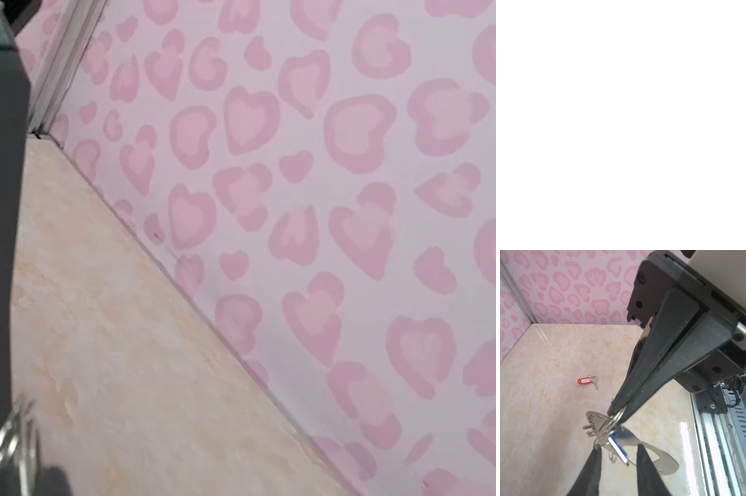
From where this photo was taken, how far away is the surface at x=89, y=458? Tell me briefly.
Looks like 52.5 cm.
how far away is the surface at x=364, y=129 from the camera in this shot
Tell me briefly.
Roughly 70.4 cm from the viewpoint.
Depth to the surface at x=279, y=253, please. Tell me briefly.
About 75.9 cm from the camera.
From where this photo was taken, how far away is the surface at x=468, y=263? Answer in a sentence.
It's about 66.5 cm away.
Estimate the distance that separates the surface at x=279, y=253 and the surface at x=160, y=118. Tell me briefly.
Roughly 21.9 cm in a straight line.
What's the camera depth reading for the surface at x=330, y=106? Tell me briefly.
Roughly 72.1 cm from the viewpoint.
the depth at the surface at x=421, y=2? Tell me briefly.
67.0 cm, roughly.
